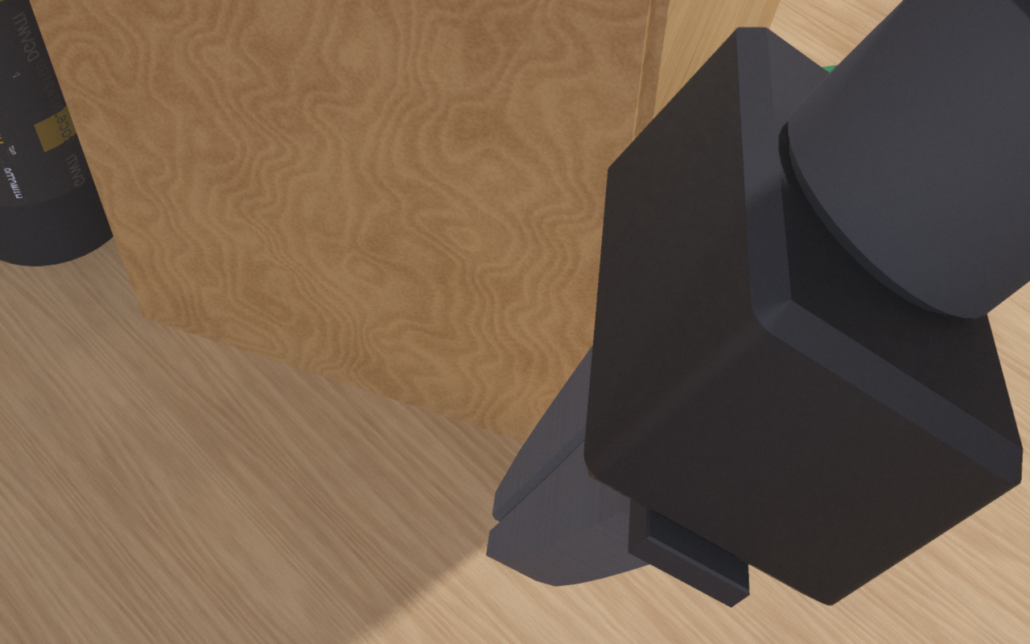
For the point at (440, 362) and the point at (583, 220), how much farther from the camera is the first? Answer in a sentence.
The distance from the camera to the point at (440, 362) exceeds that to the point at (583, 220) by 9.4 cm.
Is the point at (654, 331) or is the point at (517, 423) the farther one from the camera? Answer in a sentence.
Between the point at (654, 331) and the point at (517, 423), the greater distance from the camera belongs to the point at (517, 423).
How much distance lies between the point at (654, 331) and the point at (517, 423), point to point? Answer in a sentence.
In the real scene, the point at (654, 331) and the point at (517, 423) are separated by 30.4 cm, point to point.
